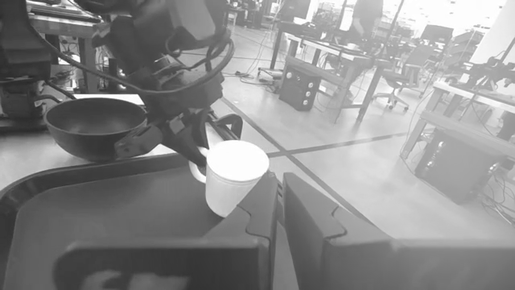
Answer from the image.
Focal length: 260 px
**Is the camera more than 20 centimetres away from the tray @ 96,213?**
yep

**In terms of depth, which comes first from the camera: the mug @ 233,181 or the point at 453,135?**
the mug @ 233,181

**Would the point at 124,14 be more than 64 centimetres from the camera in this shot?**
nope

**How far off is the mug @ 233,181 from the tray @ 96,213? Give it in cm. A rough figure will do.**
19 centimetres

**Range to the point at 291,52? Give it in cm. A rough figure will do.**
368 centimetres

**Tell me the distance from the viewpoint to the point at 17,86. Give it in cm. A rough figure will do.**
44 centimetres

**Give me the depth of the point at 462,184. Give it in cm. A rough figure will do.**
207 centimetres

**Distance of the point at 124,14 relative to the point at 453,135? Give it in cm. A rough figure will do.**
257 centimetres

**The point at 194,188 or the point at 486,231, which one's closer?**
the point at 194,188

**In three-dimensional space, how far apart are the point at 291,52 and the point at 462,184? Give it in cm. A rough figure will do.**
255 centimetres

